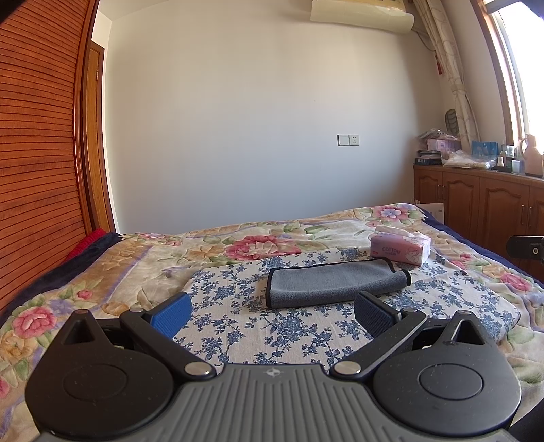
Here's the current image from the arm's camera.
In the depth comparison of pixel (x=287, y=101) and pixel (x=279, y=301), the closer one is pixel (x=279, y=301).
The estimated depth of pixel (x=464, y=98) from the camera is four feet.
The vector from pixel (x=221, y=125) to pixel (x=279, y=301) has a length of five feet.
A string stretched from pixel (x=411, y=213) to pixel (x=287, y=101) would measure four feet.
